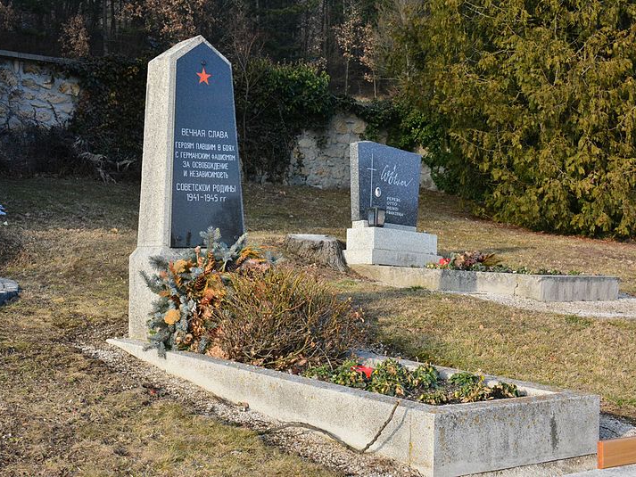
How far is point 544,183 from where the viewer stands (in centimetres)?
1787

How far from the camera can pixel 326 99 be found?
20.8 meters

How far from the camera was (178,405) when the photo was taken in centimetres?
467

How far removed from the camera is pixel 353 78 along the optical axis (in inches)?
1245

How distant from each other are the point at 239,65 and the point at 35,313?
47.6 feet

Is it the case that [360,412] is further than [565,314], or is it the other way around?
[565,314]

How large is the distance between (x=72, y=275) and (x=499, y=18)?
1371cm

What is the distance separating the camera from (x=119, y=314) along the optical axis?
713cm

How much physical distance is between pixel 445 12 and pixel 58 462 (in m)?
18.1

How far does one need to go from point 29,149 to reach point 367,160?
8.10 metres

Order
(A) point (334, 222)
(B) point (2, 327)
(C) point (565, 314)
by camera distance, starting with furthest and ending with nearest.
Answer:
(A) point (334, 222)
(C) point (565, 314)
(B) point (2, 327)

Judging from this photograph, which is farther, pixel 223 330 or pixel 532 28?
pixel 532 28

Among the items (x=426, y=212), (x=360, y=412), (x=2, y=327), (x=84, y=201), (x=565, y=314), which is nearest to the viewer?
(x=360, y=412)

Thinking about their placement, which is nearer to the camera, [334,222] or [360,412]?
[360,412]

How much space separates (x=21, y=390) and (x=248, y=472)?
190cm

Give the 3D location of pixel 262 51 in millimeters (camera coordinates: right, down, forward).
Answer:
(-2081, -7045, 27786)

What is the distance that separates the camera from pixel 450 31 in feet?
64.5

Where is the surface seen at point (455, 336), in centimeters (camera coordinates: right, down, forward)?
(123, 88, 663)

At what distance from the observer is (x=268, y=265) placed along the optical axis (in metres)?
5.91

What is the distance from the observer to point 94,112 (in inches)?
682

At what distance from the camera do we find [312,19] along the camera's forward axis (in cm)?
3212

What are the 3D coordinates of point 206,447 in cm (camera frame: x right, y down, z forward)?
(-60, 112, 398)

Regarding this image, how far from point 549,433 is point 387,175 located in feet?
28.1
